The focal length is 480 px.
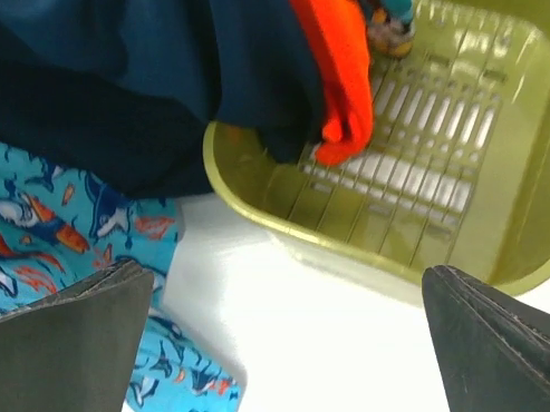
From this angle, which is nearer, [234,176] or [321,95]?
[321,95]

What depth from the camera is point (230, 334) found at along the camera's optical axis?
19.39 inches

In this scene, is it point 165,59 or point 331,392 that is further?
point 331,392

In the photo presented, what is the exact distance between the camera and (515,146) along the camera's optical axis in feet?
1.61

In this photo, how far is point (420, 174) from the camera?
50.0 cm

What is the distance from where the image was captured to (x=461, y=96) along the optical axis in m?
0.52

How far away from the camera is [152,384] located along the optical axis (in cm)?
44.1

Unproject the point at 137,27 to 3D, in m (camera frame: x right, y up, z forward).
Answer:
(-0.073, 0.095, 0.258)

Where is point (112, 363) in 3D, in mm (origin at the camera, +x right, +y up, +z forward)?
(-40, -39, 119)

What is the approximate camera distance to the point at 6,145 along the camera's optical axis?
1.432ft

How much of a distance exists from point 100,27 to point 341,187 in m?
0.31

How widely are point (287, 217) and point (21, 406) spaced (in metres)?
0.43

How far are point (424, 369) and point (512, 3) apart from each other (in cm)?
40.6

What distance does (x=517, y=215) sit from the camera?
455mm

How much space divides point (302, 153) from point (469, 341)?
1.400ft

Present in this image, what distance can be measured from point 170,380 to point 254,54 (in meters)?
0.30

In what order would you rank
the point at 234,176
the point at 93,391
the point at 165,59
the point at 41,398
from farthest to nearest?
the point at 234,176 > the point at 165,59 > the point at 93,391 > the point at 41,398

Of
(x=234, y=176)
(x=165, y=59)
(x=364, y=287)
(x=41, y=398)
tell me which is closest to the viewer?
(x=41, y=398)

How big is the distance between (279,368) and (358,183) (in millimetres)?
205

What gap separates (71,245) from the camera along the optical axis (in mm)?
463

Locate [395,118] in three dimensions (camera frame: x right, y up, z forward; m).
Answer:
(0.133, 0.096, 0.523)

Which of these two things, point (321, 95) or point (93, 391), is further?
point (321, 95)

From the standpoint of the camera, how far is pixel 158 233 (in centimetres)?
53.5
